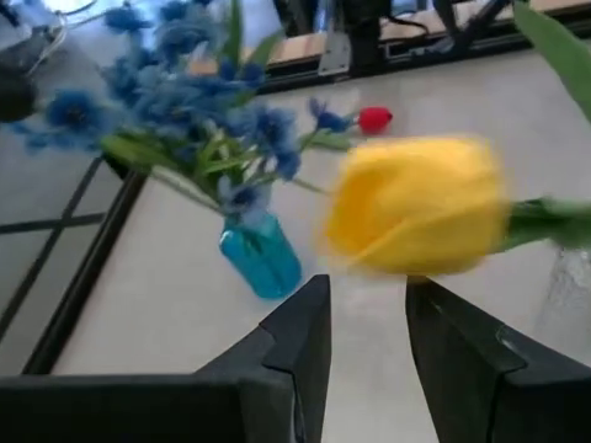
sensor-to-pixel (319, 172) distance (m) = 0.556
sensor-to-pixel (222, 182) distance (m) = 0.249
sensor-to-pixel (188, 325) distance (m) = 0.467
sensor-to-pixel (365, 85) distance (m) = 0.650
